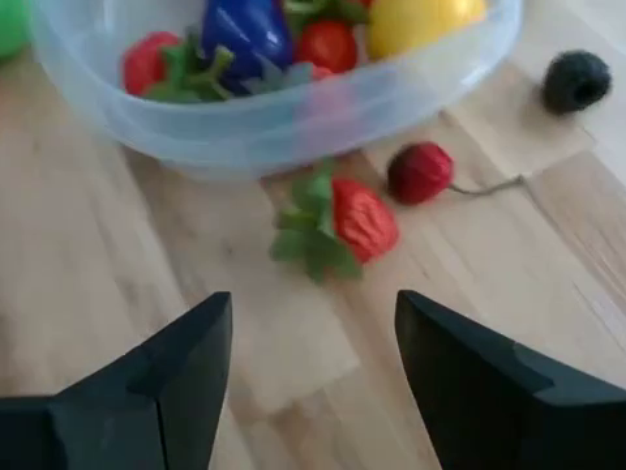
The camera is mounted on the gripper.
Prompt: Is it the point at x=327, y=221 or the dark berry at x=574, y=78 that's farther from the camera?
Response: the dark berry at x=574, y=78

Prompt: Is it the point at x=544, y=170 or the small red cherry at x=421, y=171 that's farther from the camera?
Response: the point at x=544, y=170

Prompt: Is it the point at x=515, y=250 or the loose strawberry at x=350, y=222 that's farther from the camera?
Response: the point at x=515, y=250

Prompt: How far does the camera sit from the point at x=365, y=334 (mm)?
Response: 142 millimetres

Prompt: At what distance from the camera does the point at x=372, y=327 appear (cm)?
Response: 14.3 centimetres

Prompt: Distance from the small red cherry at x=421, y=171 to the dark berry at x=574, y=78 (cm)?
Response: 7.9 centimetres

